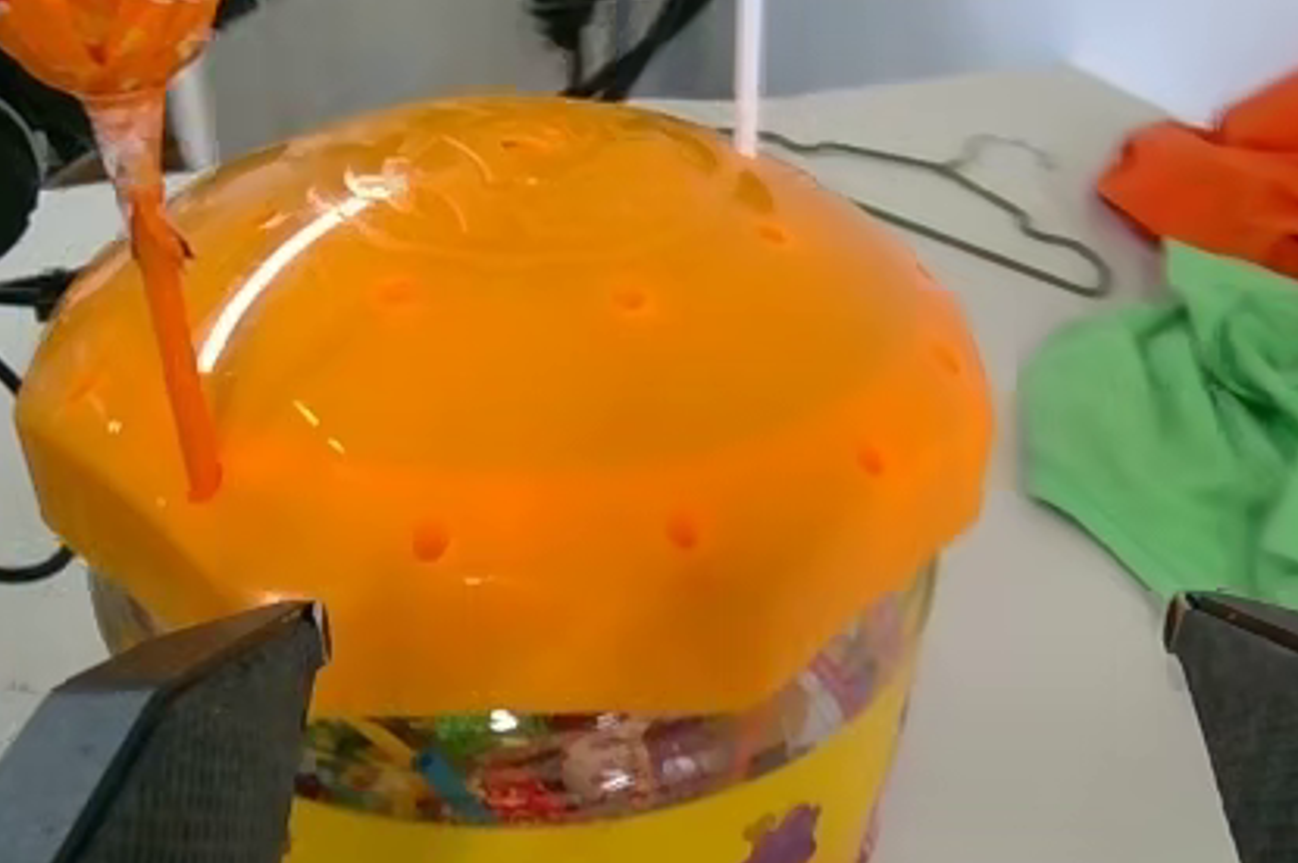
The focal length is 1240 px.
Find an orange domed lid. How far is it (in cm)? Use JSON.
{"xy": [595, 414], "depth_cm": 15.3}
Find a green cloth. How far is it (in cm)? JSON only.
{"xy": [1255, 439], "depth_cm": 52.4}
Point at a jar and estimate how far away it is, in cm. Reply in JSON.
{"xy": [614, 695], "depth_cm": 15.8}
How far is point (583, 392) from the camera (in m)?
0.154
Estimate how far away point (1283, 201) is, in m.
0.633
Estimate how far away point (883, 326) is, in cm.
17.5
